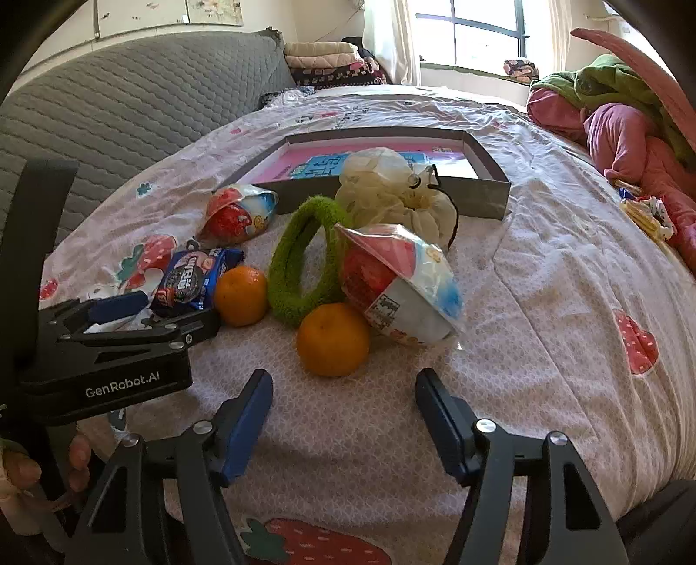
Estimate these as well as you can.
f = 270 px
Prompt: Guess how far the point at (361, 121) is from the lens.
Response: About 49.5 cm.

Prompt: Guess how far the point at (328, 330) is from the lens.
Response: About 12.4 cm.

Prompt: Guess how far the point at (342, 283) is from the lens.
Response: About 12.4 cm.

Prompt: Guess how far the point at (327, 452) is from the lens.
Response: About 10.6 cm.

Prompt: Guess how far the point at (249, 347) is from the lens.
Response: About 15.0 cm.

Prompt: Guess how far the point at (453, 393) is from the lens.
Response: About 11.6 cm.

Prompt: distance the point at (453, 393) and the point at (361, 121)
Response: That's roughly 59.1 cm.

